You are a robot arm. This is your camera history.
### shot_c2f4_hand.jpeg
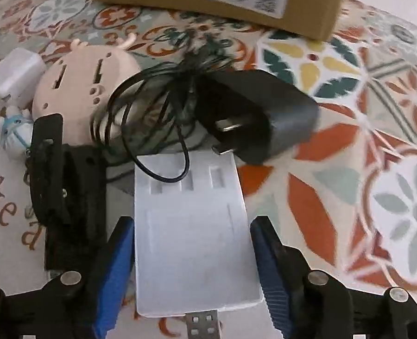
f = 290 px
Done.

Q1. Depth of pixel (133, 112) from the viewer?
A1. Roughly 14.0 centimeters

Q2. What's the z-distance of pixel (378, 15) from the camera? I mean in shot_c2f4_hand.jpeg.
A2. Roughly 23.8 centimeters

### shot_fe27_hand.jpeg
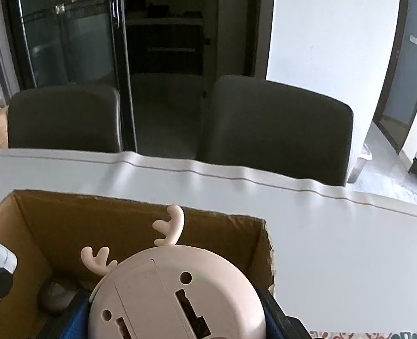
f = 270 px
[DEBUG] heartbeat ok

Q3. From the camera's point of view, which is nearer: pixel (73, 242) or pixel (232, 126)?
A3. Pixel (73, 242)

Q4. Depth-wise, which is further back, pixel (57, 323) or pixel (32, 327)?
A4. Pixel (32, 327)

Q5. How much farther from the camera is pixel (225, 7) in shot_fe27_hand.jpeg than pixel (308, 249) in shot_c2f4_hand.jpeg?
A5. 108.2 centimeters

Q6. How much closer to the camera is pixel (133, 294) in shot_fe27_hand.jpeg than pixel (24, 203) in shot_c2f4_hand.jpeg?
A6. 6.3 centimeters

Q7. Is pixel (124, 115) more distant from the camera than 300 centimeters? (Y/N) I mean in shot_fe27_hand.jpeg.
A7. N

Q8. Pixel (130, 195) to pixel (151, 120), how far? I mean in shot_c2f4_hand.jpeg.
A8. Roughly 4.2 centimeters

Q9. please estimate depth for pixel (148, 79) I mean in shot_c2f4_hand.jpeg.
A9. Roughly 13.7 centimeters

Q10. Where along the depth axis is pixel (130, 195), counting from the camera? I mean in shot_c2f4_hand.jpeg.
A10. Roughly 14.7 centimeters

